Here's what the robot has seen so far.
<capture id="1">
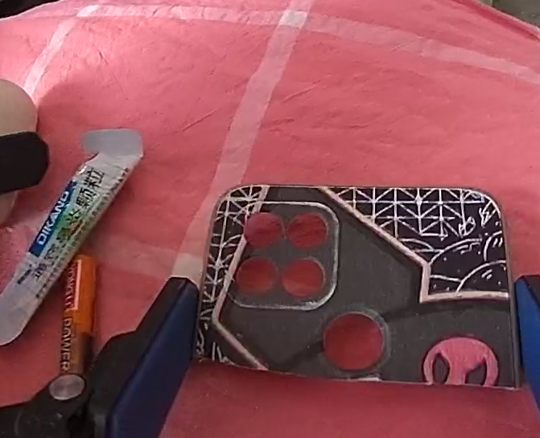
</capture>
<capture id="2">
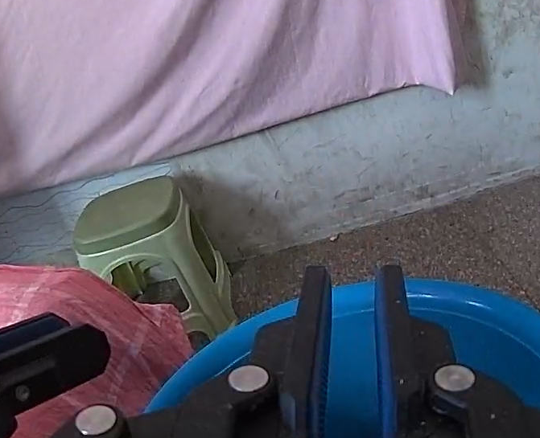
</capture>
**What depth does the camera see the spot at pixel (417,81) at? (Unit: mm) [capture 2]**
about 1018 mm

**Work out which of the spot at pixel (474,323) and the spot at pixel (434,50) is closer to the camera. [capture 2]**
the spot at pixel (474,323)

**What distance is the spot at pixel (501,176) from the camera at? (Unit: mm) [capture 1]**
about 130 mm

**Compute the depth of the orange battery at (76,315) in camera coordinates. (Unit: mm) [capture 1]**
about 127 mm

